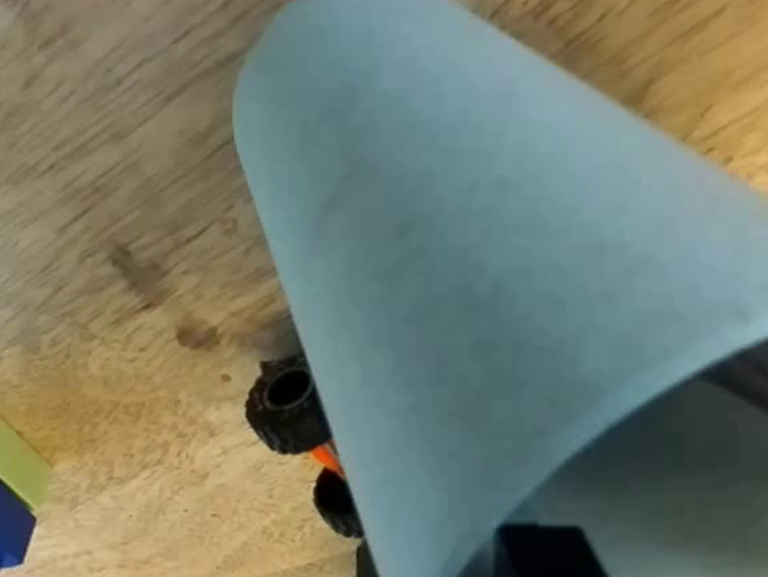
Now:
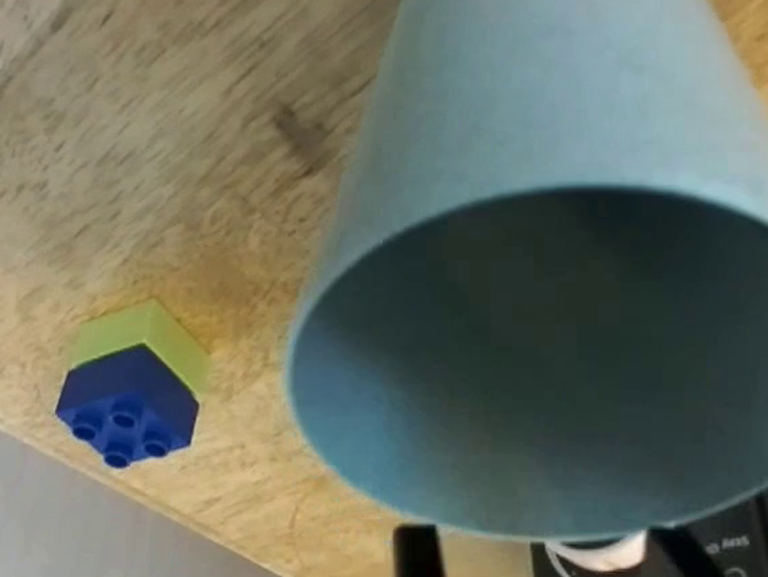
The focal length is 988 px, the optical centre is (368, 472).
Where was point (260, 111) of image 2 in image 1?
[96, 248]
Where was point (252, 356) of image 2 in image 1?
[97, 470]
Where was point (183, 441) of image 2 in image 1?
[15, 558]
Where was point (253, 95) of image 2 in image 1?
[89, 234]
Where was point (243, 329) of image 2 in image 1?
[86, 444]
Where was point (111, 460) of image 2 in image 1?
out of view
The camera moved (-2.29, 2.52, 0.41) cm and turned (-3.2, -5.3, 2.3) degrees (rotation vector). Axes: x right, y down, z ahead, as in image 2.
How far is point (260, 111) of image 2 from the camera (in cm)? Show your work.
Match in image 1: (96, 248)
Lens distortion: small
Corrected for the turn = (96, 248) rotated by (3.2, 5.3, -2.3) degrees = (179, 204)
Shift in y = 204 - 111 = 93 px
Pixels from centre = 204 - 472 = -268 px
Depth = (focal length * move down - pixels from centre * move ahead) / shift = (988 * 2.52 - (-268) * 0.41) / 93 = (2489.76 - (-109.88)) / 93 = 2599.64 / 93 = 28.0 cm
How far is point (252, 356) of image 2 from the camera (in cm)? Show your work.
Match in image 1: (97, 470)
Lens distortion: small
Corrected for the turn = (97, 470) rotated by (3.2, 5.3, -2.3) degrees = (192, 424)
Shift in y = 424 - 356 = 68 px
Pixels from centre = 424 - 472 = -48 px
Depth = (focal length * move down - pixels from centre * move ahead) / shift = (988 * 2.52 - (-48) * 0.41) / 68 = (2489.76 - (-19.68)) / 68 = 2509.44 / 68 = 36.9 cm
